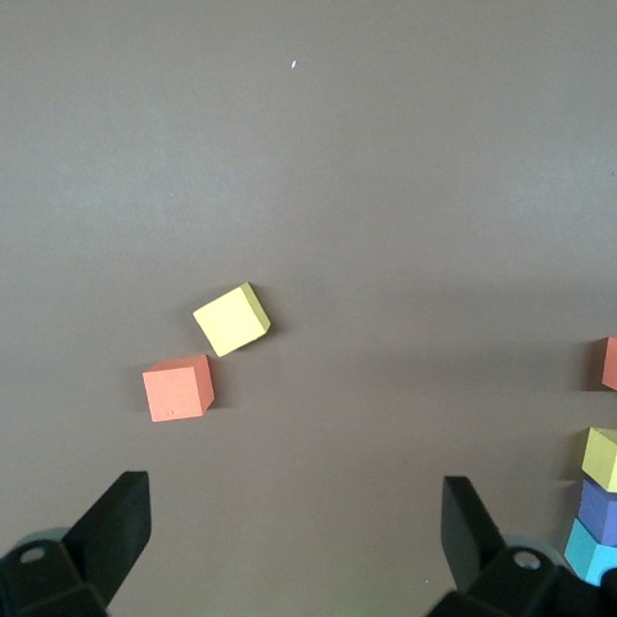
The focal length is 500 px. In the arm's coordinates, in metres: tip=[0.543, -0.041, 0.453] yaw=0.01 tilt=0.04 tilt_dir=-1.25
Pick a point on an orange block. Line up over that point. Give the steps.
Orange block: at (176, 382)
Going straight down, the gripper lands at: (315, 317)
Gap right in the picture ~ -0.159 m
Gap up in the picture ~ -0.063 m
Picture right, in the arm's axes = (cos(yaw), sin(yaw)) = (cos(0.01), sin(0.01)) = (1.000, 0.010)
Picture up, in the arm's axes = (-sin(yaw), cos(yaw)) = (-0.010, 1.000)
Move = gap right * picture right + gap up * picture up = -0.159 * (1.000, 0.010) + (-0.063) * (-0.010, 1.000) = (-0.158, -0.065) m
New position = tip + move = (0.543, -0.041) + (-0.158, -0.065) = (0.385, -0.106) m
Length of the move = sqrt((-0.158)**2 + (-0.065)**2) = 0.171 m
Lined up to begin with (within 0.02 m)? 0.171 >= 0.02, so no
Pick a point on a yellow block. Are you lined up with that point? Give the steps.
Yellow block: at (234, 320)
Going straight down, the gripper lands at: (315, 317)
Gap right in the picture ~ -0.090 m
Gap up in the picture ~ 0.006 m
Picture right, in the arm's axes = (cos(yaw), sin(yaw)) = (cos(0.01), sin(0.01)) = (1.000, 0.010)
Picture up, in the arm's axes = (-sin(yaw), cos(yaw)) = (-0.010, 1.000)
Move = gap right * picture right + gap up * picture up = -0.090 * (1.000, 0.010) + 0.006 * (-0.010, 1.000) = (-0.090, 0.005) m
New position = tip + move = (0.543, -0.041) + (-0.090, 0.005) = (0.453, -0.036) m
Length of the move = sqrt((-0.090)**2 + 0.005**2) = 0.090 m
Lined up (within 0.02 m)? 0.090 >= 0.02, so no
